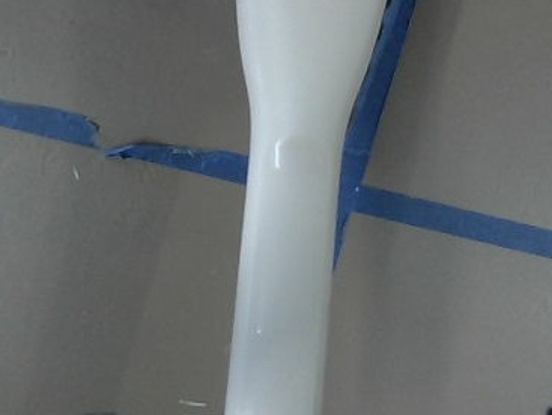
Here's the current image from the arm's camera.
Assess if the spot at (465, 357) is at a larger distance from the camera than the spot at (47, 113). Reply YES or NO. YES.
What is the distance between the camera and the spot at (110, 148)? Approximately 22.5 centimeters.
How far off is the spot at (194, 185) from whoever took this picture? 23.0 centimeters, roughly.
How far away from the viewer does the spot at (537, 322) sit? About 25.1 centimeters.
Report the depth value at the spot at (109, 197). 23.1 centimeters, roughly.
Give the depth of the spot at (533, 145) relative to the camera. Close to 23.0 centimeters.
